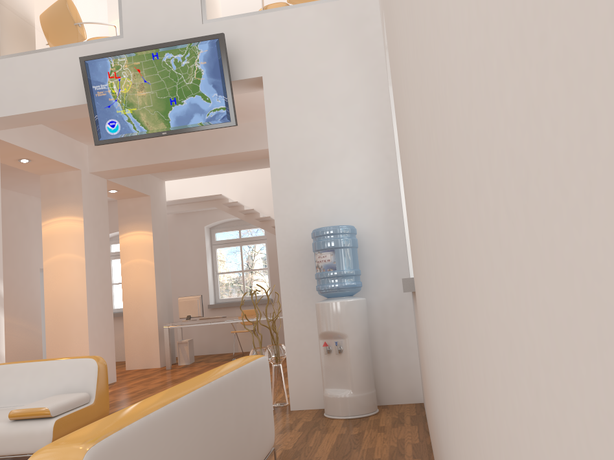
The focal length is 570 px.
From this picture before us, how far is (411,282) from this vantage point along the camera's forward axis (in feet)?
10.7

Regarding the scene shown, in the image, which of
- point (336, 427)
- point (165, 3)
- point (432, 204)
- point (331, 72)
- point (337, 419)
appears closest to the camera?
point (432, 204)

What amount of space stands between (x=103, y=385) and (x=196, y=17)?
3.43 m

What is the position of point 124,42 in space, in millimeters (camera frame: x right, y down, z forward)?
(-1761, -1814, 5532)

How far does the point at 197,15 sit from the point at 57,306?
14.9 ft

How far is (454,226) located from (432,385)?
159 cm

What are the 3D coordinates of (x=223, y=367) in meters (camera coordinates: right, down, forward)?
(-0.37, 0.61, 2.52)

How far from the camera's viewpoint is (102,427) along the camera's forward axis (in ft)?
4.61

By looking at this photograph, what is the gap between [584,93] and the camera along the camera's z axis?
0.66ft

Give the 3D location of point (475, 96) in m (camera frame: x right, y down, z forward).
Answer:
(0.13, -0.10, 0.43)

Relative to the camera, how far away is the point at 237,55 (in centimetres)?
533

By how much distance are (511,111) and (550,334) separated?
0.40 ft

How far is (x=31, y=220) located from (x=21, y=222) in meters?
0.31

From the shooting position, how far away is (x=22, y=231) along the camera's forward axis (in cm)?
1068

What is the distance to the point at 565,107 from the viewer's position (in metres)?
0.22

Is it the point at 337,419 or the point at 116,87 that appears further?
the point at 116,87

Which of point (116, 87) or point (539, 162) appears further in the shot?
point (116, 87)

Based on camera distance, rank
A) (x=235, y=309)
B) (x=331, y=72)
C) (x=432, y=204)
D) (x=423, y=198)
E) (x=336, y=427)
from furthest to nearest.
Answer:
(x=235, y=309)
(x=331, y=72)
(x=336, y=427)
(x=423, y=198)
(x=432, y=204)

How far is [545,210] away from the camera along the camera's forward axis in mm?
270

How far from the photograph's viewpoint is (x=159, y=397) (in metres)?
1.80

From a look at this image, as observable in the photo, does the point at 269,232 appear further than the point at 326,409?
Yes

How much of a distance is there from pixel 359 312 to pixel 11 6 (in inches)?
184

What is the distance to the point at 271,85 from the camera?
5.24 meters
